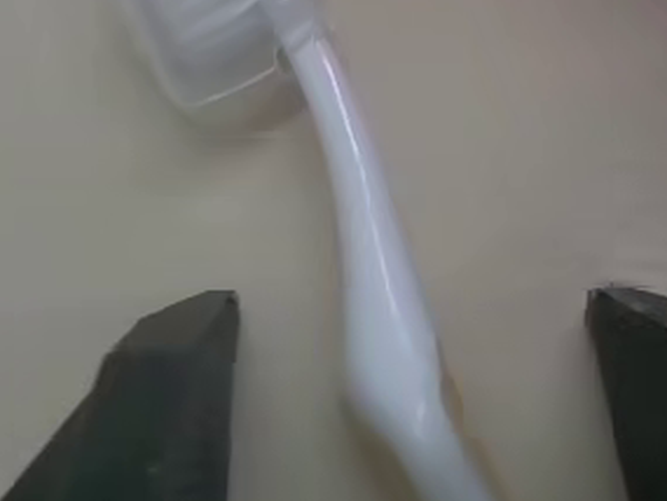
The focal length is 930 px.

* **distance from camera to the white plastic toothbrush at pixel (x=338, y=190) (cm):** 10.1
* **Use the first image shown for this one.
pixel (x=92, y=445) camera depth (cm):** 6.9
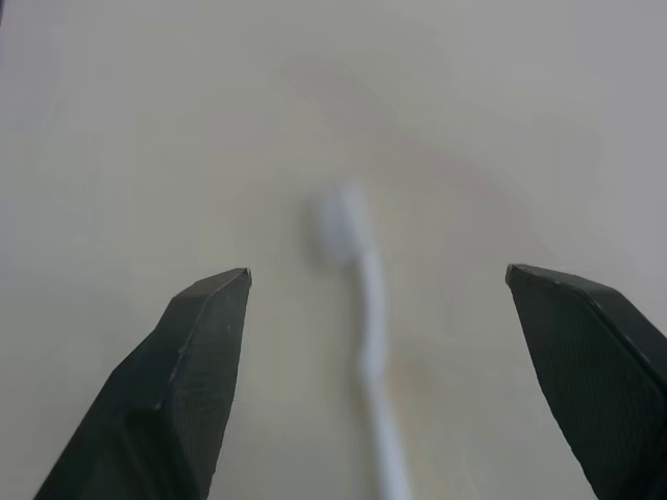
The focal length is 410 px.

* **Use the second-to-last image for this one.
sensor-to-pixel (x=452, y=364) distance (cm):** 9.5
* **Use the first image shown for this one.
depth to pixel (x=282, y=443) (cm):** 9.6
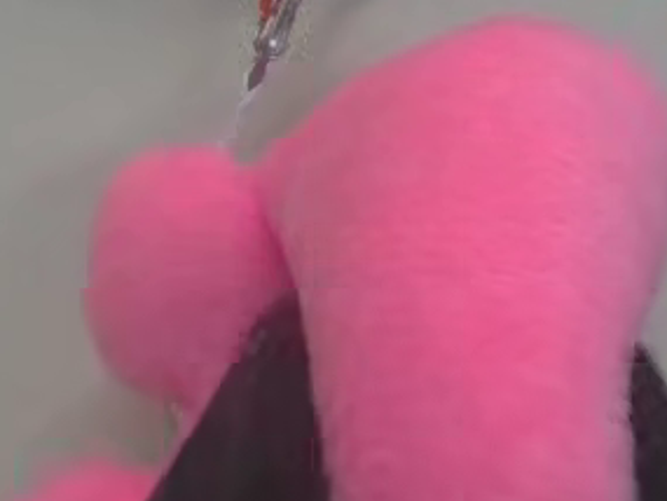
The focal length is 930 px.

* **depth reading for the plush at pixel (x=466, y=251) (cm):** 6.4
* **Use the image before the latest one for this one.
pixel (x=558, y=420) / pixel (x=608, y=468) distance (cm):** 1.4
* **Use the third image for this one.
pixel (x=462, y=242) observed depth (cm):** 6.5
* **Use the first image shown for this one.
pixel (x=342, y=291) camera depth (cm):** 10.0
